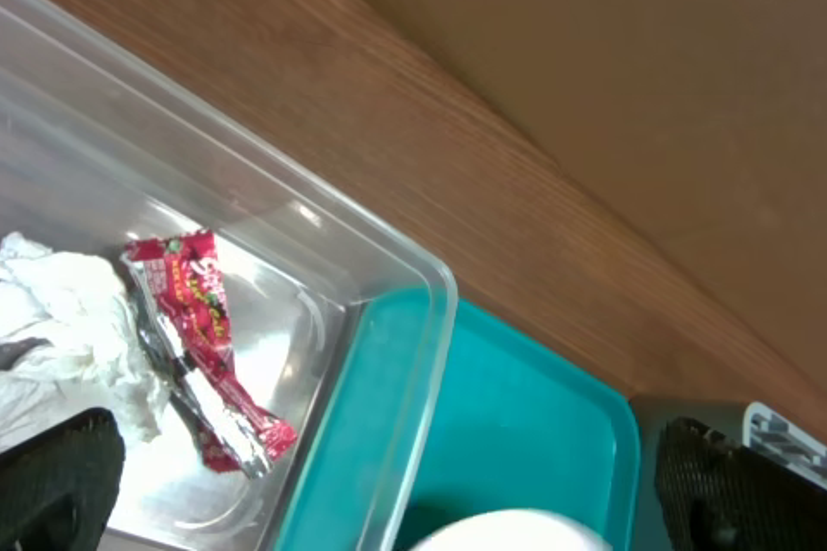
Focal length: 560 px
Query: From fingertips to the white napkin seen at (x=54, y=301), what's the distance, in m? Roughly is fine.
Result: About 0.24m.
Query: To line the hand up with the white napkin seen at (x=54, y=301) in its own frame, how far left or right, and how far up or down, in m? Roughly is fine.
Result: 0.16m left and 0.07m down.
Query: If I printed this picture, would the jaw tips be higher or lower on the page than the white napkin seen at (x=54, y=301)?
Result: Lower.
